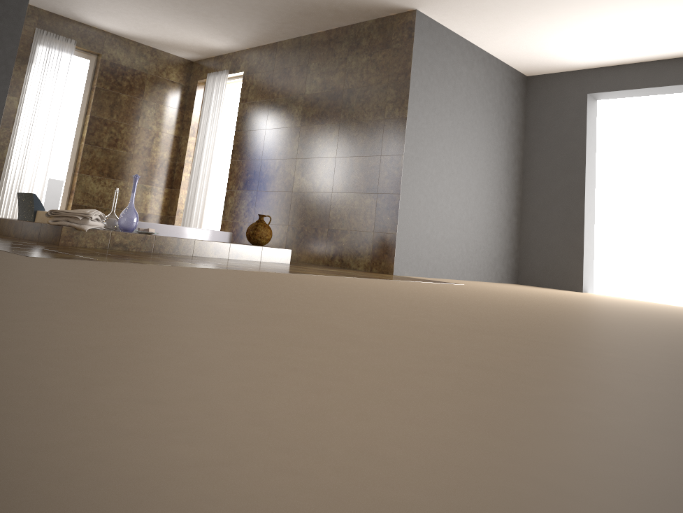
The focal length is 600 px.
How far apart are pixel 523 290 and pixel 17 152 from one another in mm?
5439

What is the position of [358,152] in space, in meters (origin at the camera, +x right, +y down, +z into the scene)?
(0.17, -1.00, 5.84)

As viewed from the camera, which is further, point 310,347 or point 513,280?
point 513,280

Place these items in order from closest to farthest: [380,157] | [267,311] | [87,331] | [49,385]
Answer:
[49,385], [87,331], [267,311], [380,157]

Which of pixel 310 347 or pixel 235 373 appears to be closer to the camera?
pixel 235 373

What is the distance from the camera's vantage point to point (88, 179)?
23.7 ft

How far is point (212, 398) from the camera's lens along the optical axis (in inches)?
26.2

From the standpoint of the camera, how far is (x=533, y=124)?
7.09 m

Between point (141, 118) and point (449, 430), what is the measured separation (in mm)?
7698

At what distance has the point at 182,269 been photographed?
283 centimetres

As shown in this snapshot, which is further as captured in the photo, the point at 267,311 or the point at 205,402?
the point at 267,311

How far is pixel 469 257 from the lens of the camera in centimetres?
638

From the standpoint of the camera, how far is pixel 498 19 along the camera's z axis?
216 inches

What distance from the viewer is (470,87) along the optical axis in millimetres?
6228

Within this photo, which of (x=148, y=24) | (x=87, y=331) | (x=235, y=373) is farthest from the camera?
(x=148, y=24)

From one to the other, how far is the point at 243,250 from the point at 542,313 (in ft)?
9.63

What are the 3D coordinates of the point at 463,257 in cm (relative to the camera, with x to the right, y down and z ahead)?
(124, 0, 629)

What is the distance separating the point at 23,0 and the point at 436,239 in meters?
4.09

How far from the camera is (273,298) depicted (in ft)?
6.18

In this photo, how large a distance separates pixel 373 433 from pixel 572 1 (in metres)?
5.30

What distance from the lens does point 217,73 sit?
754 cm

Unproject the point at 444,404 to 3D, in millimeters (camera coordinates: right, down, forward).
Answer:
(121, 167, 759)

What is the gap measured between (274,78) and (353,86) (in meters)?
1.30
